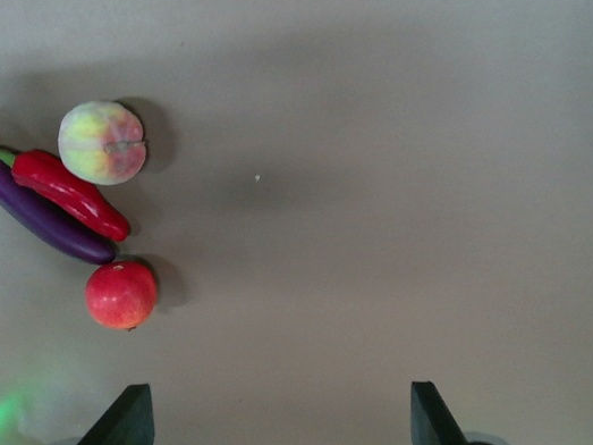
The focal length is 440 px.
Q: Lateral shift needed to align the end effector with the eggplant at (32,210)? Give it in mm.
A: left: 282 mm
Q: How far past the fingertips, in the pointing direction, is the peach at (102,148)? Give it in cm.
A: about 24.1 cm
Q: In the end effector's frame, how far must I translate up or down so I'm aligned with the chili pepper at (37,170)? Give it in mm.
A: up: 87 mm
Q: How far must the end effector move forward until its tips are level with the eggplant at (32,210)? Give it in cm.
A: about 30.7 cm
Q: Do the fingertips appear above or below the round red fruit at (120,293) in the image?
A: below
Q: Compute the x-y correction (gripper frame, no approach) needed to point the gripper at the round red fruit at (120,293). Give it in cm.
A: left: 19.9 cm, down: 4.9 cm
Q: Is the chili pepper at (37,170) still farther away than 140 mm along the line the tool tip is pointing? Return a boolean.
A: true
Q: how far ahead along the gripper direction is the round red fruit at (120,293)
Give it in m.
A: about 0.324 m
